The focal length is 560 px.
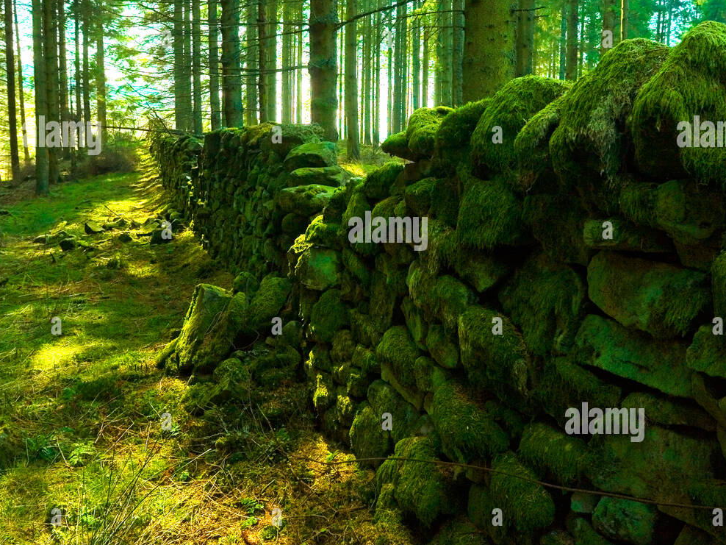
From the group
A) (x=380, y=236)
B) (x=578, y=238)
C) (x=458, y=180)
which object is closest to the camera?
(x=578, y=238)

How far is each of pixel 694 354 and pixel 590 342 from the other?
47 cm

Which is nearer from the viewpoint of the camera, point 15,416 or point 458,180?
point 458,180

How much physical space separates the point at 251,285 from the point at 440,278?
347cm

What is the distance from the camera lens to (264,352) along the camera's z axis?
5137 mm

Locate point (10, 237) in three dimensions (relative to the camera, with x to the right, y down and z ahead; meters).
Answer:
(-6.78, -0.67, 11.07)

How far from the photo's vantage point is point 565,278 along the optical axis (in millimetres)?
2443

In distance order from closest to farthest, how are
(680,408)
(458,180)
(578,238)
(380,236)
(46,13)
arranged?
(680,408) → (578,238) → (458,180) → (380,236) → (46,13)

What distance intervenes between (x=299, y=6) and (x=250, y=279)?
16842mm

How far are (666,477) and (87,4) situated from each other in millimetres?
25822

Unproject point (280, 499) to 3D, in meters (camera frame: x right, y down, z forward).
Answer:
(-0.52, 1.45, 3.61)

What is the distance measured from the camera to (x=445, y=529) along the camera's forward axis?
2877mm

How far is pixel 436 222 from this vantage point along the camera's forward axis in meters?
3.31

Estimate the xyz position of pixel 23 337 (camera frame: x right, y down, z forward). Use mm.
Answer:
(-3702, 704, 6270)

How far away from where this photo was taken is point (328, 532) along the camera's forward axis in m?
3.23

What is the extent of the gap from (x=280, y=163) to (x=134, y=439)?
3.60m

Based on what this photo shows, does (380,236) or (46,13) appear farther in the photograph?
(46,13)

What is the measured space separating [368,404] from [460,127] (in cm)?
197

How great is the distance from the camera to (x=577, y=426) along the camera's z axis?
225cm

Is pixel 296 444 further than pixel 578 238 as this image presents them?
Yes

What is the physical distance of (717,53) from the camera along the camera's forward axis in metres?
1.93

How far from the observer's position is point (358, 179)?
551 cm

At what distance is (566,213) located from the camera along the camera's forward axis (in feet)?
7.80
